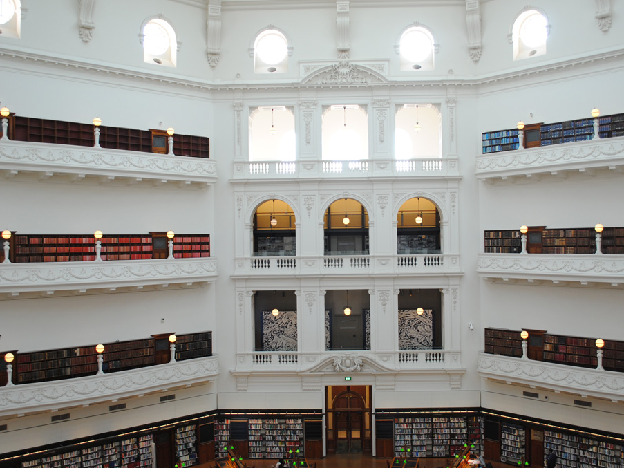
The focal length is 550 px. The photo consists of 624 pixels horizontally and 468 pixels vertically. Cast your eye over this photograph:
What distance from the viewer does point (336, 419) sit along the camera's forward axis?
1881 cm

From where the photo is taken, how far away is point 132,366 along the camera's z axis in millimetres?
17062

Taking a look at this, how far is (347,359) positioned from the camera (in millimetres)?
17794

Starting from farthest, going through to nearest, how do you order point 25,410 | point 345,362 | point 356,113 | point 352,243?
point 356,113
point 352,243
point 345,362
point 25,410

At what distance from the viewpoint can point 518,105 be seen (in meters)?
17.4

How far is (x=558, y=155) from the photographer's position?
15.8 meters

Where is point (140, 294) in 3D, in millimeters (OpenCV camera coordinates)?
(-5325, 1897, 17361)

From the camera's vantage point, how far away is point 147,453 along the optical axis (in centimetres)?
1719

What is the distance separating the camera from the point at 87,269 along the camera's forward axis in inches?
619

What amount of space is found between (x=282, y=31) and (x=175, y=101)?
4335mm

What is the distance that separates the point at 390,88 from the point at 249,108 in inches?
188

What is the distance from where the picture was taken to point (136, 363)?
1714cm

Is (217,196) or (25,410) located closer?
(25,410)

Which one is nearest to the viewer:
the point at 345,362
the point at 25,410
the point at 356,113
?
the point at 25,410

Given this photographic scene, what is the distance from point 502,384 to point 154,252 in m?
11.9

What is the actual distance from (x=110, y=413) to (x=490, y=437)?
11899 millimetres

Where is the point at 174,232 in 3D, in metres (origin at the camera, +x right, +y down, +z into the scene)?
(-4.43, -0.04, 17.95)

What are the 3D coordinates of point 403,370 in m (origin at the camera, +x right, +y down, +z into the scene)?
(3.02, 4.49, 17.86)

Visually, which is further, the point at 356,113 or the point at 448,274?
the point at 356,113

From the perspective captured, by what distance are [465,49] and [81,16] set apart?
1209 cm

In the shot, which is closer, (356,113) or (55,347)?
(55,347)

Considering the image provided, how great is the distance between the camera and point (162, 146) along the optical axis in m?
17.8

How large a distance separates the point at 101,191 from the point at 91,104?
2637 millimetres
